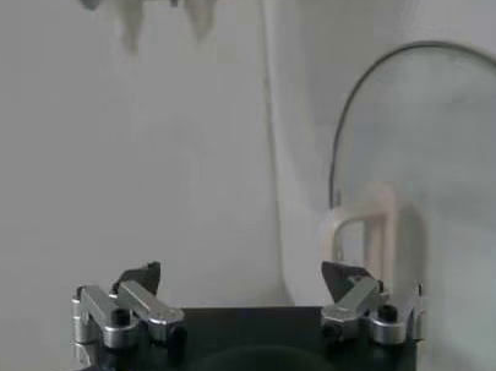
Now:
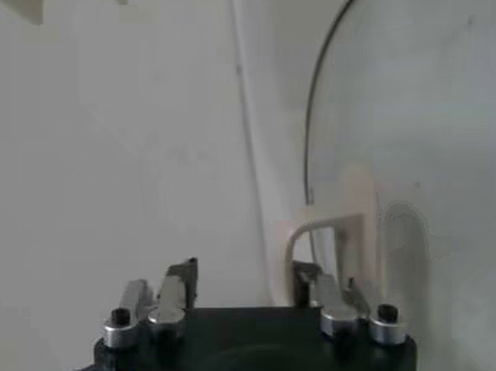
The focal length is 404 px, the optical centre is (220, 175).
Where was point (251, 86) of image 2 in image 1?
[279, 100]
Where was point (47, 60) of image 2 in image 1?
[100, 67]
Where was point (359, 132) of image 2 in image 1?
[380, 155]
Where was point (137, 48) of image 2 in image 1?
[179, 60]
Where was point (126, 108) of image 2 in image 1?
[167, 112]
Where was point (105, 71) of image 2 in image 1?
[150, 79]
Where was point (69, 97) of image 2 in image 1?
[117, 100]
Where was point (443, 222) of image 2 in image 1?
[439, 223]
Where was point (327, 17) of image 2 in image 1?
[359, 65]
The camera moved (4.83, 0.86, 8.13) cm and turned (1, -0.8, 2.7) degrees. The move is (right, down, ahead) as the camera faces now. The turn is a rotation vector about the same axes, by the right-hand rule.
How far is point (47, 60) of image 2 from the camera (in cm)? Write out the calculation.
Match in image 1: (100, 67)
Lens distortion: small
Without the rotation = (100, 67) rotated by (-1, 0.8, -2.7) degrees = (102, 81)
Disparity in x = 102 − 47 = 55 px
Pixels from centre = 102 − 220 = -118 px
Depth = (focal length × move right − pixels from centre × move ahead) ÷ disparity = (404 × 4.83 − (-118) × 8.13) ÷ 55 = (1951.32 − (-959.34)) ÷ 55 = 2910.66 ÷ 55 = 52.9 cm
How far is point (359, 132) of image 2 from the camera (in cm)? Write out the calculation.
Match in image 1: (380, 155)
Lens distortion: small
Without the rotation = (380, 155) rotated by (-1, 0.8, -2.7) degrees = (385, 154)
Disparity in x = 385 − 359 = 26 px
Pixels from centre = 385 − 220 = 165 px
Depth = (focal length × move right − pixels from centre × move ahead) ÷ disparity = (404 × 4.83 − 165 × 8.13) ÷ 26 = (1951.32 − 1341.45) ÷ 26 = 609.87 ÷ 26 = 23.5 cm
